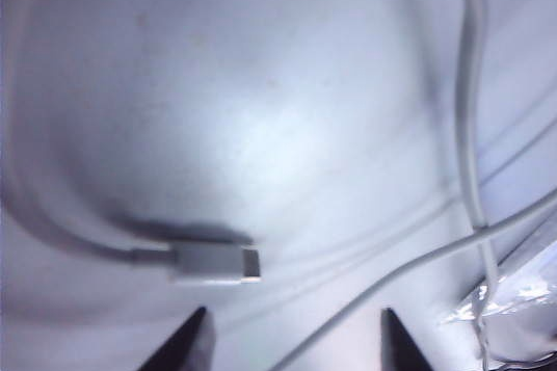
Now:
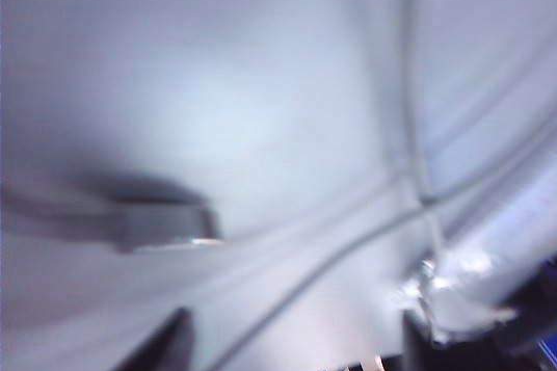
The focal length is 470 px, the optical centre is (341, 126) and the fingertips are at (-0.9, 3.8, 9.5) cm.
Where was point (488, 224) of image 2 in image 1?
[543, 250]
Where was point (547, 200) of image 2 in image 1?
out of view
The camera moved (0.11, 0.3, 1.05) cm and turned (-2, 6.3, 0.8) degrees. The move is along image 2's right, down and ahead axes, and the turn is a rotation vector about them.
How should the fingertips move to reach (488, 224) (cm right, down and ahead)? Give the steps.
Same point in image 1: (543, 250)
Lens distortion: small
With the camera's turn undone = (543, 250) rotated by (2, -6.3, -0.8) degrees = (484, 226)
Parallax in x = 484 - 488 = -4 px, too small to triangulate
Depth ≈ 21.0 cm
Right of the camera = (x - centre x) · depth / focal length = (488 - 341) · 21.0 / 470 = 6.6 cm
Down from the camera = (y - centre y) · depth / focal length = (224 - 126) · 21.0 / 470 = 4.4 cm
Offset = (right, down, depth) - fingertips = (6.6, 4.4, 21.0) - (-0.9, 3.8, 9.5) = (7.5, 0.6, 11.5) cm
Is that point where the fingertips would close? no
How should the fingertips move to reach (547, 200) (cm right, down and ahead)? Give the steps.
Same point in image 1: out of view, so can't triangulate
Depth ≈ 22.1 cm
Right of the camera = (x - centre x) · depth / focal length = (547 - 341) · 22.1 / 470 = 9.7 cm
Down from the camera = (y - centre y) · depth / focal length = (200 - 126) · 22.1 / 470 = 3.5 cm
Offset = (right, down, depth) - fingertips = (9.7, 3.5, 22.1) - (-0.9, 3.8, 9.5) = (10.6, -0.3, 12.6) cm
Is that point where the fingertips would close? no
